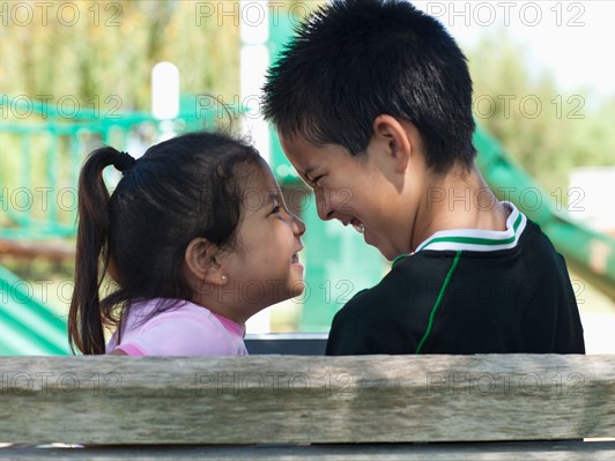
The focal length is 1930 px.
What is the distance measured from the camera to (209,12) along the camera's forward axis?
25.0m

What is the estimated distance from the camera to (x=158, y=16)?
27111mm

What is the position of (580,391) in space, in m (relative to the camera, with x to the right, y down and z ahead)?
(0.28, 0.17, 2.01)

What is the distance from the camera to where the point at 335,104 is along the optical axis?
341cm

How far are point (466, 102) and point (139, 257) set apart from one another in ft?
2.33

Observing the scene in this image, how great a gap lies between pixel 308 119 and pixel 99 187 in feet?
1.73

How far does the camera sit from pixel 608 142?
4006 cm

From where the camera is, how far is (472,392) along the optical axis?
1.99m

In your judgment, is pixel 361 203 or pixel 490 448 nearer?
pixel 490 448

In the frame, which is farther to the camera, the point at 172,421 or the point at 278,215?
the point at 278,215

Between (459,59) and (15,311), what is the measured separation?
8.78 meters

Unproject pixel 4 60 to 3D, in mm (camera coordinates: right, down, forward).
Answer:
(-4059, -2273, 25815)

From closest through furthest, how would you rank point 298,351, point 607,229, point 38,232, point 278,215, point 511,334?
point 511,334 → point 278,215 → point 298,351 → point 38,232 → point 607,229

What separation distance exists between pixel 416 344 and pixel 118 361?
89 cm

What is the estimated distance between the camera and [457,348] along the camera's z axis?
2853 millimetres

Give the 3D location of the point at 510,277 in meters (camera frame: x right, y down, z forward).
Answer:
(0.32, 0.07, 3.00)

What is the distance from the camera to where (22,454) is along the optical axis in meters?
1.99

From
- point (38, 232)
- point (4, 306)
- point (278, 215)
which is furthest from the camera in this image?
point (38, 232)

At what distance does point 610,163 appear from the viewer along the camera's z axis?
39621 mm

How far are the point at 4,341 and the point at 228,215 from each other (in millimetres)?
7866

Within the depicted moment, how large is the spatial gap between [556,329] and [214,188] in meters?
0.92

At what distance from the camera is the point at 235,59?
989 inches
